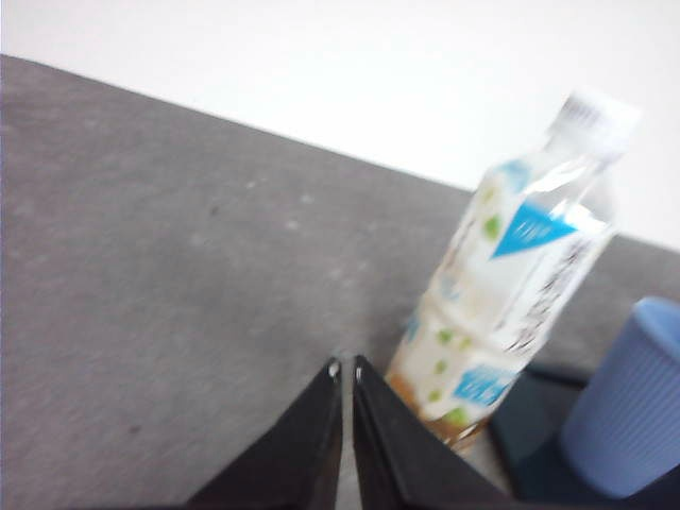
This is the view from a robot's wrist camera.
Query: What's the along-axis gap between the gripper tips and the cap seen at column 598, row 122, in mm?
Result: ~97 mm
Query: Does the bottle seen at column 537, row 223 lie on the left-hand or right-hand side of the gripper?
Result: Right
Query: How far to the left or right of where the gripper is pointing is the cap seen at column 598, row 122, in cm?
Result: Right 10.0 cm
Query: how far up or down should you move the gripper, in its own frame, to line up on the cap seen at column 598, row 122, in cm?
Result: Up 5.3 cm
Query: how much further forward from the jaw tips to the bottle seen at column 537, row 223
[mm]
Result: ~88 mm
